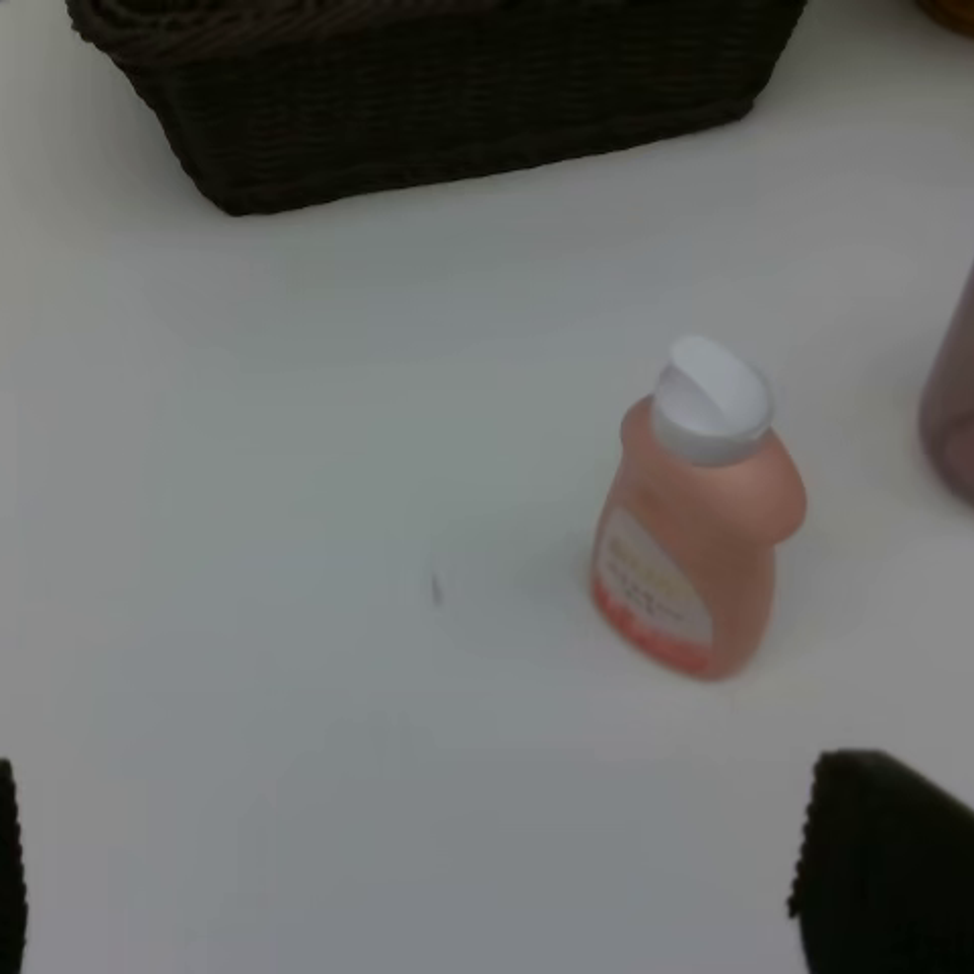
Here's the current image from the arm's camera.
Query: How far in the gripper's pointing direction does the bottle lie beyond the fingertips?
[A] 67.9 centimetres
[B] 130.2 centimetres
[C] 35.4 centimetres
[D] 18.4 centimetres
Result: D
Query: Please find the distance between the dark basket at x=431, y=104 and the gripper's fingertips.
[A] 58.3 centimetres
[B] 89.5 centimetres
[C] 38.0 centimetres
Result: C
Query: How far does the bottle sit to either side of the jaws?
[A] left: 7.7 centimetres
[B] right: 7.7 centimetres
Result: B
